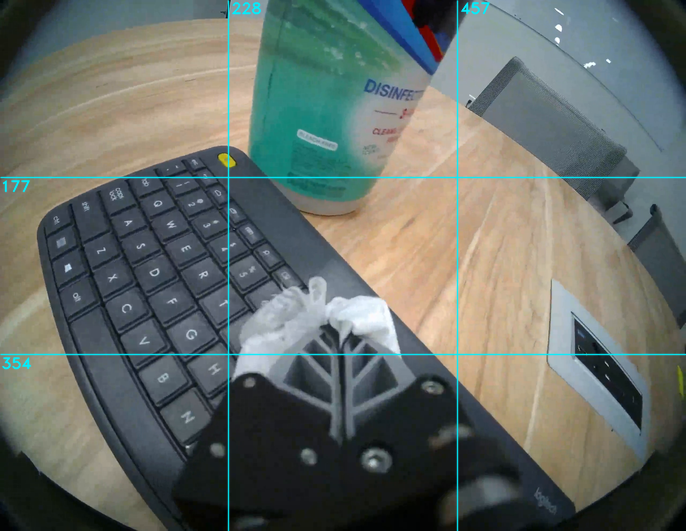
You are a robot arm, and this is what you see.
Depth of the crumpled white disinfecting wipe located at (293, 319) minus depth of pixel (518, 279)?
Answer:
Around -0.118 m, I think.
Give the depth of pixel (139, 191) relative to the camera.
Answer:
0.131 m or so.
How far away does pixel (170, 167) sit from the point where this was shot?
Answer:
Its depth is about 0.149 m.
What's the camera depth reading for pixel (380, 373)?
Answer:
Close to 0.083 m.
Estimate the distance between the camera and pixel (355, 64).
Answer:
0.109 m or so.
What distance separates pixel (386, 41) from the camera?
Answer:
Pixel (386, 41) sits about 0.101 m away.
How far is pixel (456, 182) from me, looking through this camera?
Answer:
It's roughly 0.307 m from the lens.
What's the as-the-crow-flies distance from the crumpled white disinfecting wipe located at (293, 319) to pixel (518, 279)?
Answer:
Just about 0.225 m.
